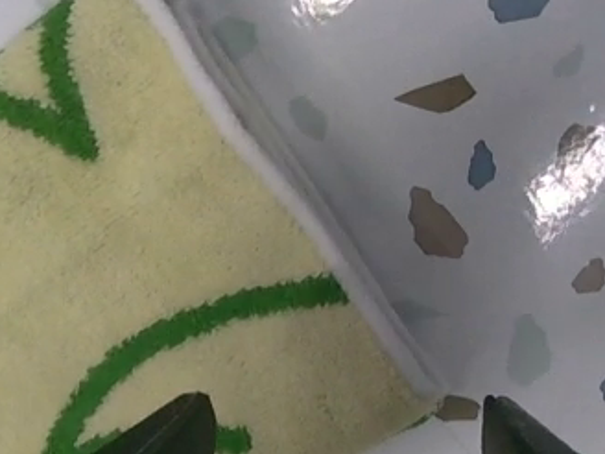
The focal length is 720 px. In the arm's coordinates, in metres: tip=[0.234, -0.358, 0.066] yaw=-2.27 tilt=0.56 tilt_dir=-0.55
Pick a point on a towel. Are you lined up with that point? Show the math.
Towel: at (83, 246)
Where the gripper would land: (360, 357)
Error right in the picture ≈ -0.068 m
Error up in the picture ≈ 0.026 m
Picture right, in the arm's axes = (cos(yaw), sin(yaw)) = (cos(-2.27), sin(-2.27)) = (-0.644, -0.765)
Picture up, in the arm's axes = (-sin(yaw), cos(yaw)) = (0.765, -0.644)
Move = error right × picture right + error up × picture up = -0.068 × (-0.644, -0.765) + 0.026 × (0.765, -0.644) = (0.064, 0.035) m
New position = tip + move = (0.234, -0.358) + (0.064, 0.035) = (0.298, -0.323) m
Distance to move = √(0.064² + 0.035²) = 0.073 m
Lined up (within 0.02 m)? 0.073 ≥ 0.02, so no
